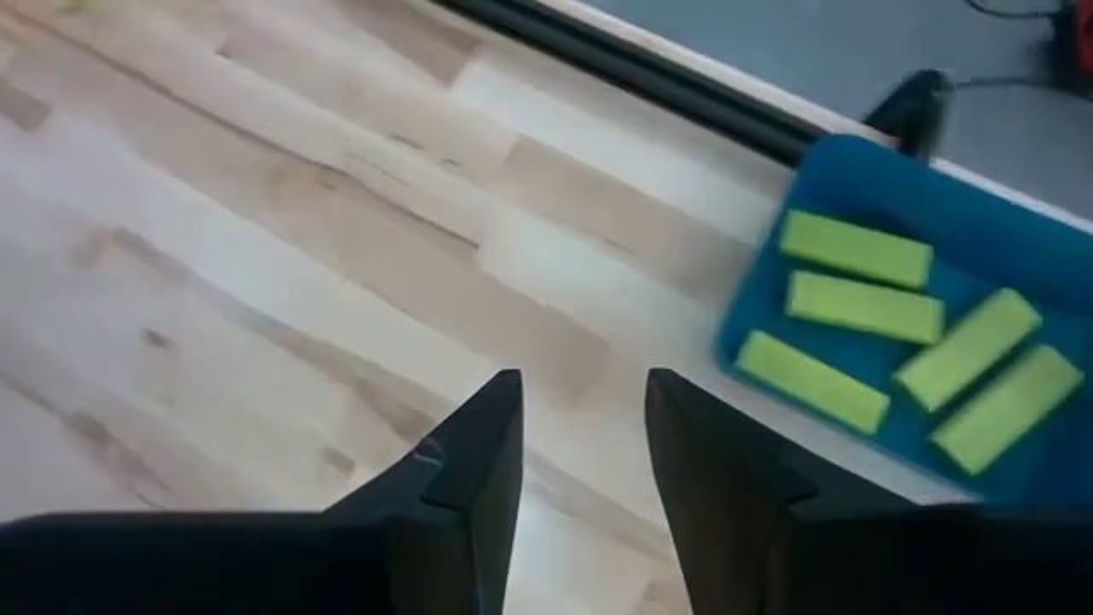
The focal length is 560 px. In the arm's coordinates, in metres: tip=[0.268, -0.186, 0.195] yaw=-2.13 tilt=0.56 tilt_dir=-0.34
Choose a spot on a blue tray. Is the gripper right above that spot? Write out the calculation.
Blue tray: at (1003, 246)
Spot straight below the gripper: (615, 405)
Gap right in the image ~ 0.190 m
Gap up in the image ~ 0.075 m
Image right, in the arm's axes = (cos(yaw), sin(yaw)) = (cos(-2.13), sin(-2.13)) = (-0.531, -0.848)
Image up, in the arm's axes = (-sin(yaw), cos(yaw)) = (0.848, -0.531)
Move = gap right * image right + gap up * image up = 0.190 * (-0.531, -0.848) + 0.075 * (0.848, -0.531) = (-0.037, -0.201) m
Goal = tip + move = (0.268, -0.186) + (-0.037, -0.201) = (0.231, -0.387) m
Distance to move = sqrt((-0.037)**2 + (-0.201)**2) = 0.204 m
Lined up (within 0.02 m)? 0.204 >= 0.02, so no
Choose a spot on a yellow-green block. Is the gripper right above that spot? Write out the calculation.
Yellow-green block: at (779, 366)
Spot straight below the gripper: (615, 405)
Gap right in the image ~ 0.087 m
Gap up in the image ~ 0.020 m
Image right, in the arm's axes = (cos(yaw), sin(yaw)) = (cos(-2.13), sin(-2.13)) = (-0.531, -0.848)
Image up, in the arm's axes = (-sin(yaw), cos(yaw)) = (0.848, -0.531)
Move = gap right * image right + gap up * image up = 0.087 * (-0.531, -0.848) + 0.020 * (0.848, -0.531) = (-0.029, -0.084) m
Goal = tip + move = (0.268, -0.186) + (-0.029, -0.084) = (0.239, -0.270) m
Distance to move = sqrt((-0.029)**2 + (-0.084)**2) = 0.089 m
Lined up (within 0.02 m)? 0.089 >= 0.02, so no
